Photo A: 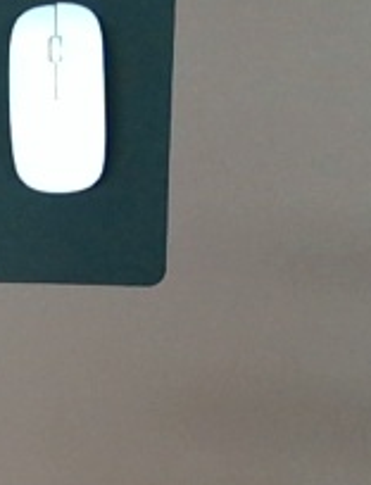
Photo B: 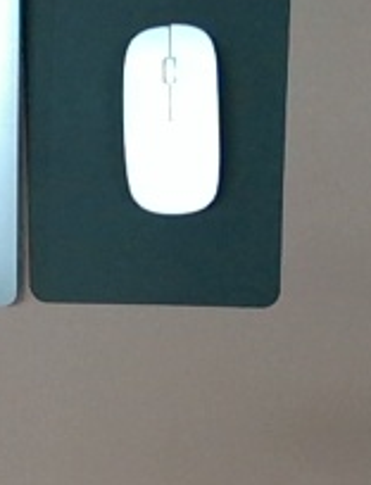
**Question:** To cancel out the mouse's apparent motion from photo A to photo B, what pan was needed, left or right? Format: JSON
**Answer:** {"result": "right"}

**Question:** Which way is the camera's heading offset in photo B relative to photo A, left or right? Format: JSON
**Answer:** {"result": "left"}

